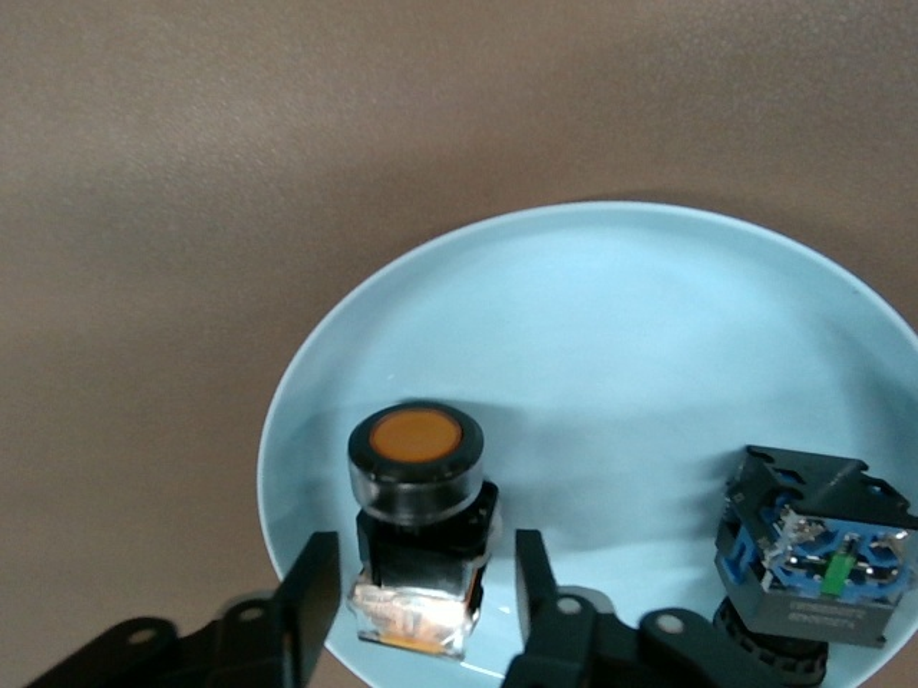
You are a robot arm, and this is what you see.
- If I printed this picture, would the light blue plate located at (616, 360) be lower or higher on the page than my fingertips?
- The light blue plate located at (616, 360) is higher in the picture.
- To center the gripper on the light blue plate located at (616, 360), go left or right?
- Easy: right.
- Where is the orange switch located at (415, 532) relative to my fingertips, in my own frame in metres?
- 0.002 m to the left, 0.017 m up and 0.019 m back, gripper frame.
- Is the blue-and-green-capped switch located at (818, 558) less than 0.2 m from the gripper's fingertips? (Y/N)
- Y.
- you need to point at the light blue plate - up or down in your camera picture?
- It's up.
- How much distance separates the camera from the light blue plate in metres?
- Somewhere near 0.145 m.
